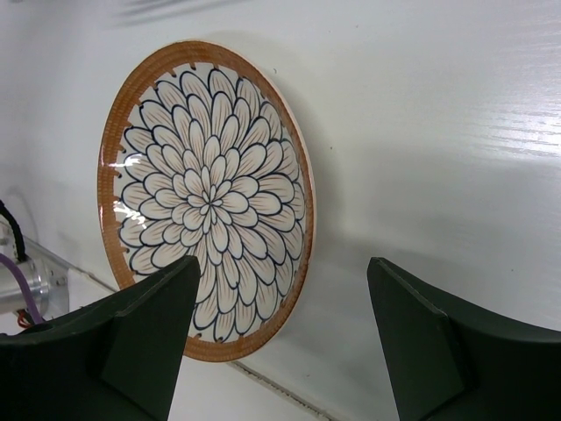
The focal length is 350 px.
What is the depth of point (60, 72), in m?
0.372
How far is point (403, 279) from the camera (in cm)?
11.1
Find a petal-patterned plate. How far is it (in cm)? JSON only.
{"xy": [205, 171], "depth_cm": 24.1}
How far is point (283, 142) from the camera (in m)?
0.190
